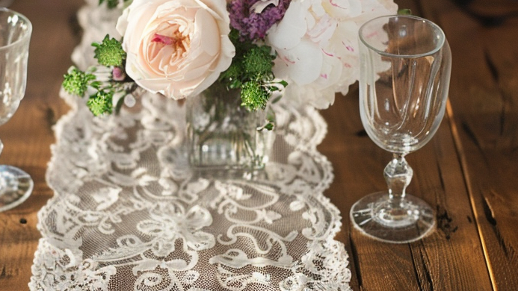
* **point <25, 186> depth:** 1.39 metres
* **camera depth of the clear wine glass at pixel <401, 116>:** 1.30 metres
* **range to the glass vase:** 1.38 metres
* **sensor-to-point <430, 206> distance:** 1.38 metres
* **3D distance between the glass vase at pixel <227, 132> and the clear wine glass at pixel <401, 116>:** 0.16 metres
* **point <398, 39> camera distance:** 1.31 metres
